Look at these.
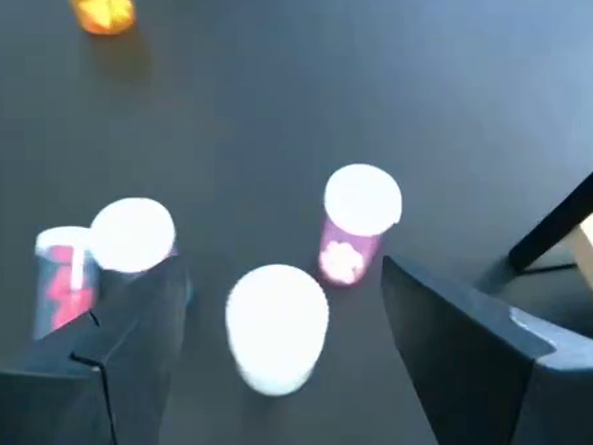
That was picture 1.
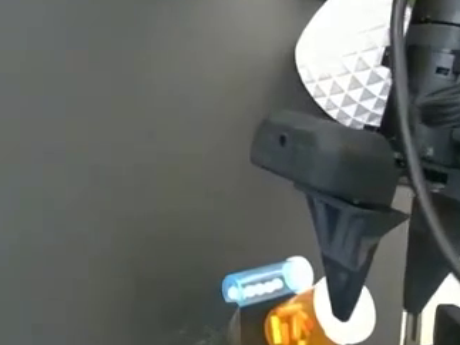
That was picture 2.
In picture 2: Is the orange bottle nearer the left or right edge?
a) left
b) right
b
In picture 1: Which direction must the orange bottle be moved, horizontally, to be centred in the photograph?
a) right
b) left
a
